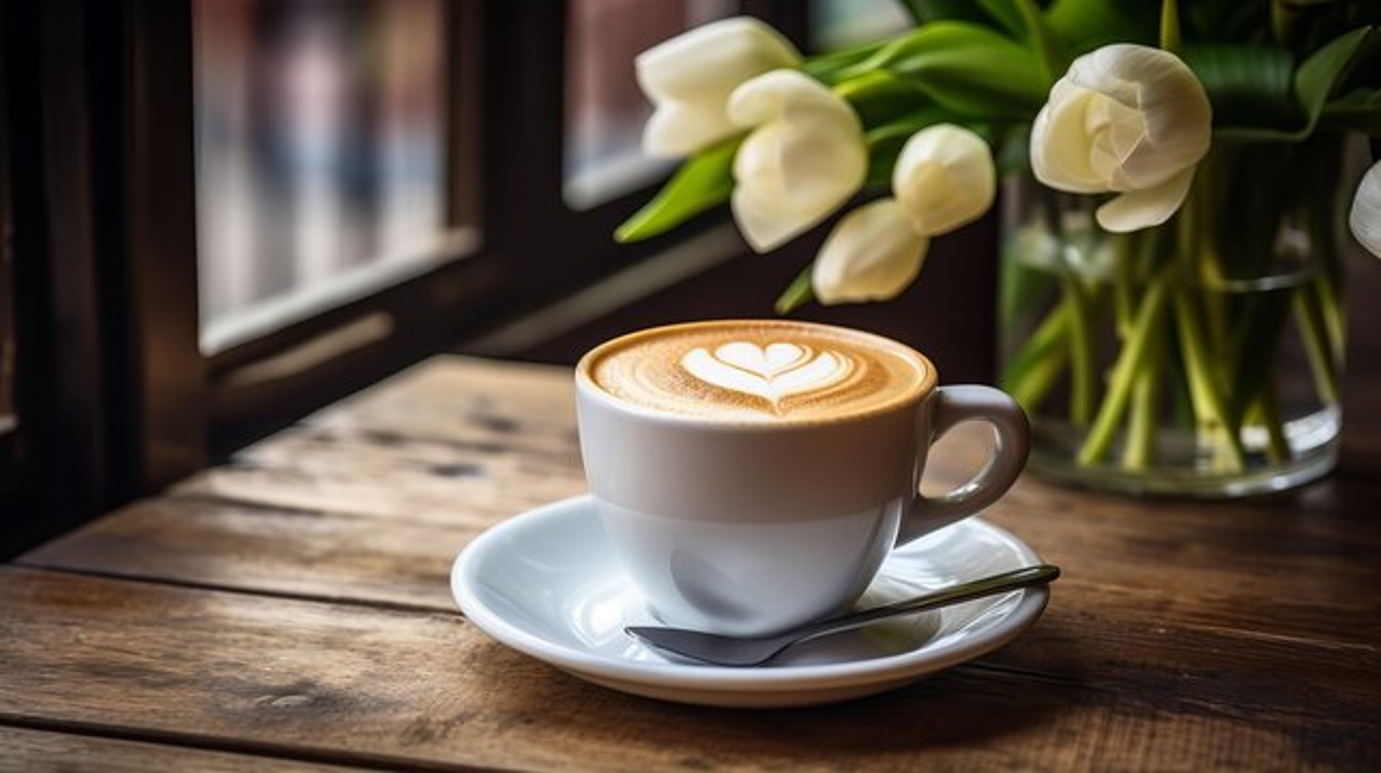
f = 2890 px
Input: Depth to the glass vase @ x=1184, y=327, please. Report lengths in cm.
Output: 93.5
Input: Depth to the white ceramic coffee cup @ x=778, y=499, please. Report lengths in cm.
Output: 73.3
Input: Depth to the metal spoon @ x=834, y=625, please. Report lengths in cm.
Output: 76.4
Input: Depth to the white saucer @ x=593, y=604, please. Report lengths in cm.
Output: 80.2
